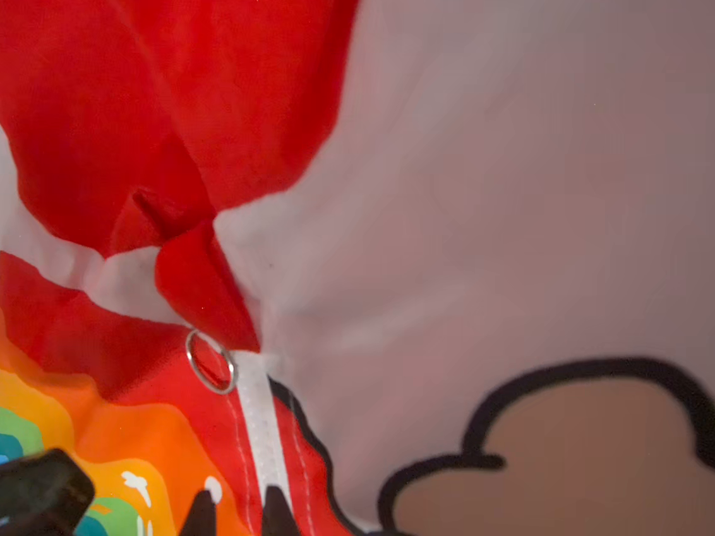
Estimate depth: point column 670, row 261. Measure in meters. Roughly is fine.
0.08 m

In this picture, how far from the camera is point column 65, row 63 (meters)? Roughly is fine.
0.12 m

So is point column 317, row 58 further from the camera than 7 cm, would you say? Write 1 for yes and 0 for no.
1

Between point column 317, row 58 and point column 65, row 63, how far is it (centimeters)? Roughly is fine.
9 cm

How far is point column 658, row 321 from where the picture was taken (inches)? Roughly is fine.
3 in

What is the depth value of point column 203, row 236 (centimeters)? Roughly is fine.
12 cm

